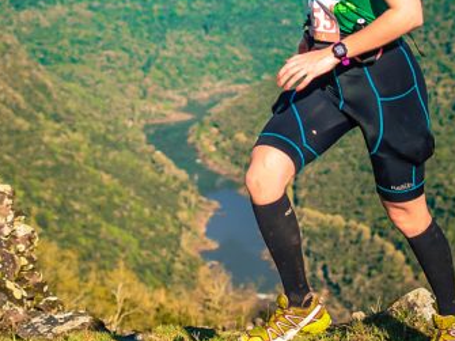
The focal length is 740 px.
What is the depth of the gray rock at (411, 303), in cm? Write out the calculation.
Edge pixels: (386, 310), (435, 310)
Actual size ≈ 38.6 cm
Apparent size = 435 − 386 = 49 px
Depth = focal length × actual size / apparent size = 740 × 38.6 / 49 = 582.9 cm
